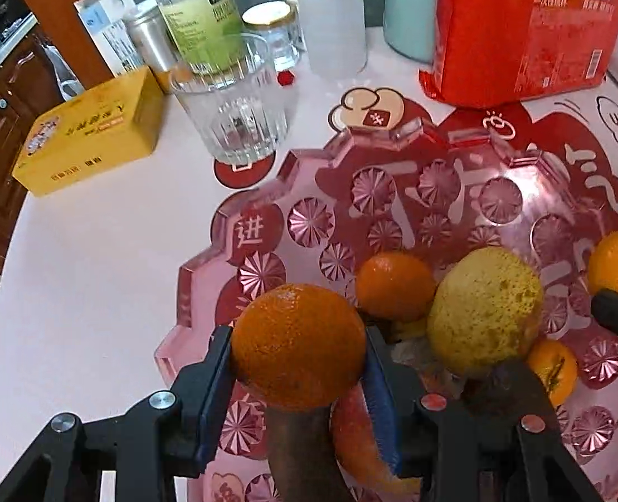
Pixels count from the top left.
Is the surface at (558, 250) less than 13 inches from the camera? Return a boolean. True
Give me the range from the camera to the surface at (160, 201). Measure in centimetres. 28.0 centimetres.
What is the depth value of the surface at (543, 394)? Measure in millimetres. 115 millimetres.
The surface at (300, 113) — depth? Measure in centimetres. 30.3 centimetres.
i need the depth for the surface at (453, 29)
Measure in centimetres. 21.7 centimetres.
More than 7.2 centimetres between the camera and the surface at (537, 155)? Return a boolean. True
